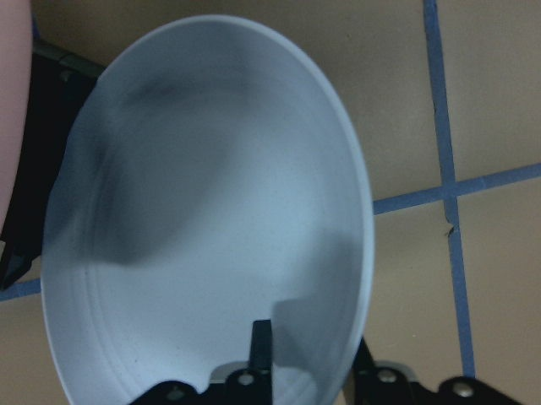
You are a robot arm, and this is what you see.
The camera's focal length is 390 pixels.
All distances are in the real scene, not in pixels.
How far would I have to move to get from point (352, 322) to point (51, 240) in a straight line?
15.8 cm
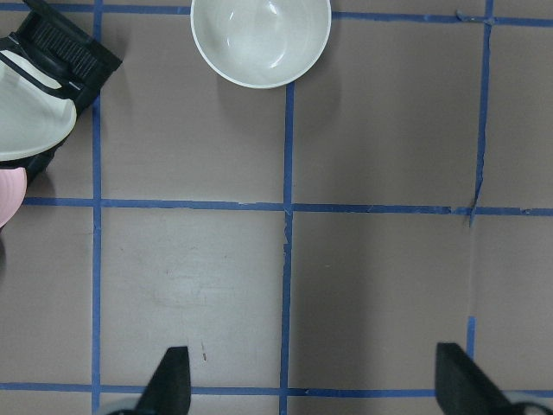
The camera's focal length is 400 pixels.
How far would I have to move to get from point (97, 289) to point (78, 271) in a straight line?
3.2 cm
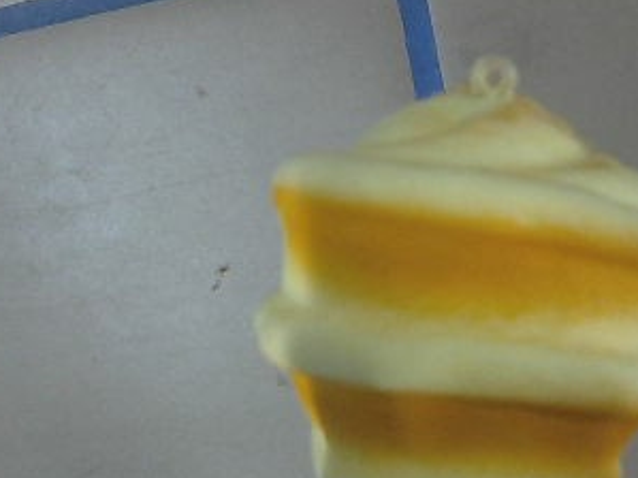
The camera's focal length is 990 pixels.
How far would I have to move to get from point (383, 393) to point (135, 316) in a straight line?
29.3 cm
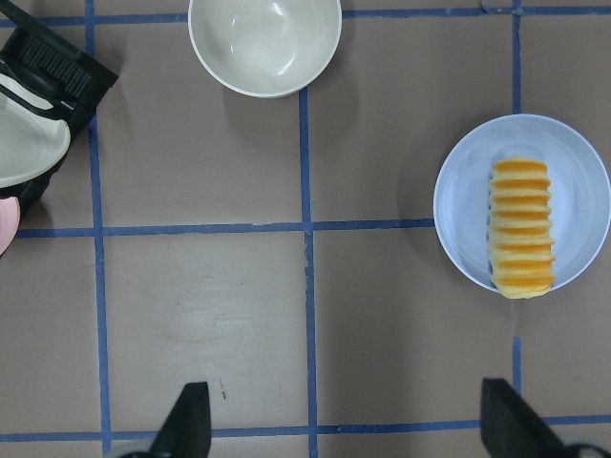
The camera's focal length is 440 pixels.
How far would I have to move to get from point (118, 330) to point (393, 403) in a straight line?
33.0 cm
